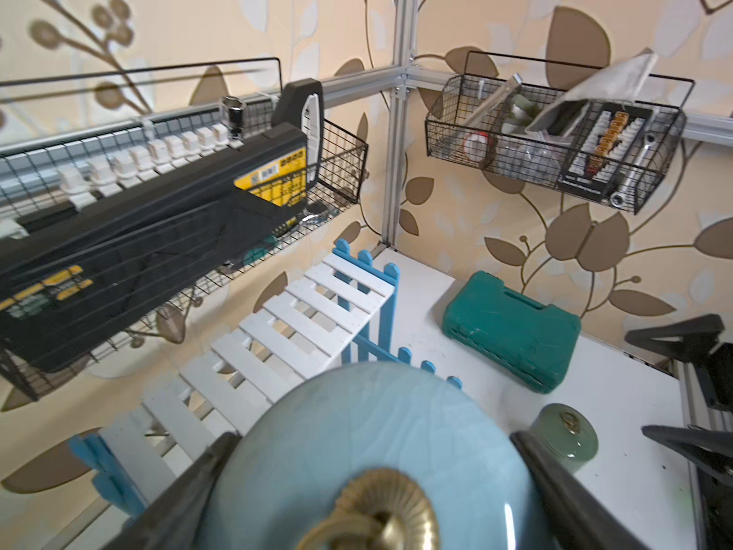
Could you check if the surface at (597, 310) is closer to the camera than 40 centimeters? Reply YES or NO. NO
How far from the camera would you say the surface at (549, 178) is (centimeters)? roughly 49.2 centimeters
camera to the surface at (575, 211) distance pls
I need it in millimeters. roughly 632 millimeters
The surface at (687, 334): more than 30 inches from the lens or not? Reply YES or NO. NO
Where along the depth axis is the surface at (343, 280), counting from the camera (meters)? roughly 0.390 meters
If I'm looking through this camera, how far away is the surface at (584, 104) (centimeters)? roughly 46.5 centimeters
